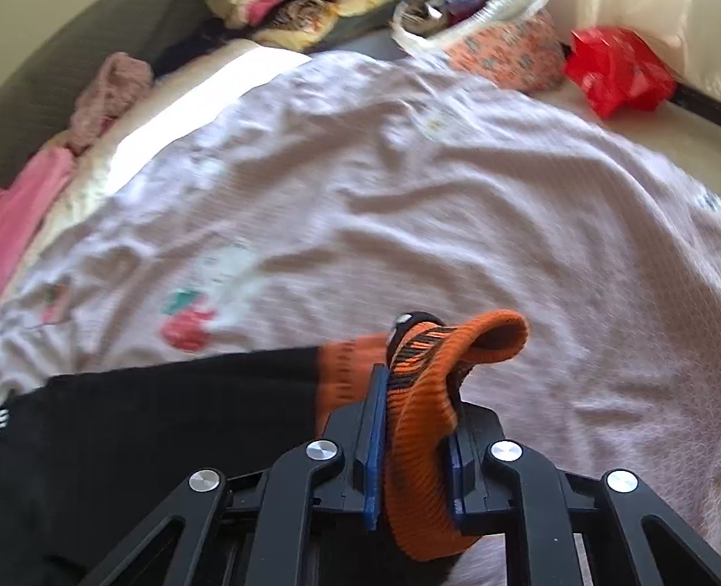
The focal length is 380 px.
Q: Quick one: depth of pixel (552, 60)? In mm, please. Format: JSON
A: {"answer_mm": 1021}
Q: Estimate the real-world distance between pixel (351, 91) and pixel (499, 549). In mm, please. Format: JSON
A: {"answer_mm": 348}
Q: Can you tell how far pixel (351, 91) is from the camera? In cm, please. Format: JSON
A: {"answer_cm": 31.3}
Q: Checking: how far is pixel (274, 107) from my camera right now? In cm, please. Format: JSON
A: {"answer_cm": 40.2}
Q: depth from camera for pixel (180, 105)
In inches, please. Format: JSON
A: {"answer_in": 29.3}
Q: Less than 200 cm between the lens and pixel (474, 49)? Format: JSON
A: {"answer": true}
